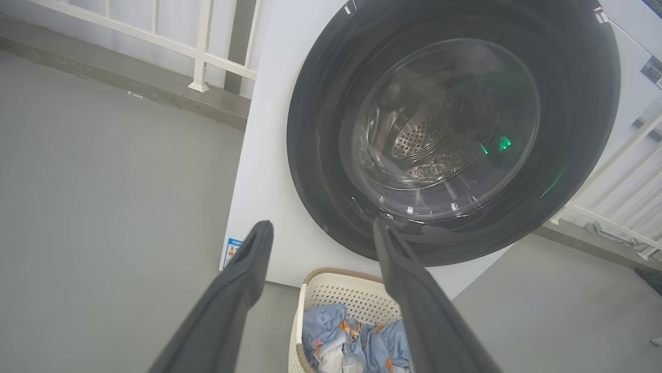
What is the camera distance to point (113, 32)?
95.8cm

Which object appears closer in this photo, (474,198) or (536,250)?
(474,198)

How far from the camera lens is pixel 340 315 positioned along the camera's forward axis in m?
0.513

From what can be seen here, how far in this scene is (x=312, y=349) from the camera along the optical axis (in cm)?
45.4

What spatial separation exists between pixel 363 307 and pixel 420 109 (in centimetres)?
45.3

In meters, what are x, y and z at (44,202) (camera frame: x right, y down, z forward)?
(-0.631, 0.048, 0.530)

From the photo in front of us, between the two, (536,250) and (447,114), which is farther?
(536,250)

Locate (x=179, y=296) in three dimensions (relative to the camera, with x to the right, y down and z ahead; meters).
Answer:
(-0.297, 0.229, 0.495)

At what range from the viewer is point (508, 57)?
0.333 meters

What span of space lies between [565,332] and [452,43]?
3.601 ft

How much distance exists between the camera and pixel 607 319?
1001 millimetres

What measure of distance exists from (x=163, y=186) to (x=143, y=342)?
16.25 inches

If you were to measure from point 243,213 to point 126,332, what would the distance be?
0.910 ft

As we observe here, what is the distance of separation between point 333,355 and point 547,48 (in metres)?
0.563

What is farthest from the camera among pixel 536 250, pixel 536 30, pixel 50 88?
pixel 536 250

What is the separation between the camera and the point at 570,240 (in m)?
1.346

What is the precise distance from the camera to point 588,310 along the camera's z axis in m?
1.008

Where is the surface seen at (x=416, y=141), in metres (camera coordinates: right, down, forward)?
(0.150, -0.068, 0.443)

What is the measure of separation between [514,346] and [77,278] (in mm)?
1077

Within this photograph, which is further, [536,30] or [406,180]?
[406,180]

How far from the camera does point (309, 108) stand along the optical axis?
1.097 ft

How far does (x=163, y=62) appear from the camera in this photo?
3.365 ft

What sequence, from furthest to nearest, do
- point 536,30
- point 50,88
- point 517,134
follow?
point 50,88 > point 517,134 > point 536,30
